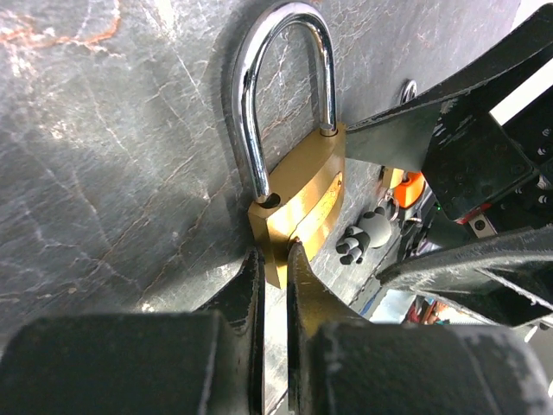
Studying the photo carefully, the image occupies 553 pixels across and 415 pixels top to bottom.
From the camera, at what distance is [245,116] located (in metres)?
0.107

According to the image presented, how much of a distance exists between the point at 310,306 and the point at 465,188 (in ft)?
0.483

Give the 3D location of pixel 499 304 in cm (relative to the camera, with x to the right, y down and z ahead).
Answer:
(10.5, 4.6, 16.0)

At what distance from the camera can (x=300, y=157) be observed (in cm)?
14.5

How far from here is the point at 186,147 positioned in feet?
0.330

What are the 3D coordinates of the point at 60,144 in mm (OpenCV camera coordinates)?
(-48, -14, 72)

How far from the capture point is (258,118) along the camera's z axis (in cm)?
12.2

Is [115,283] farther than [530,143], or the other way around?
[530,143]

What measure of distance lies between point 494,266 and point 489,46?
0.439 m

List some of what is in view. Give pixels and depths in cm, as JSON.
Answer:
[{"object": "shackle", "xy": [244, 97], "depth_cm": 10.4}]

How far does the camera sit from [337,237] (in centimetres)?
24.2

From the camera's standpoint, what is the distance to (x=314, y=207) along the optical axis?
0.145m

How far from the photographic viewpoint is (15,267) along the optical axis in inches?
2.93

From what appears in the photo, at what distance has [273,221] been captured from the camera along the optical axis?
0.416 feet

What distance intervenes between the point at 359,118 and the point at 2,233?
0.171m

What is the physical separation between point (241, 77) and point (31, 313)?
8.4cm

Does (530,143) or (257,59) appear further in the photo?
(530,143)

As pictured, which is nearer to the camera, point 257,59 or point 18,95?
point 18,95
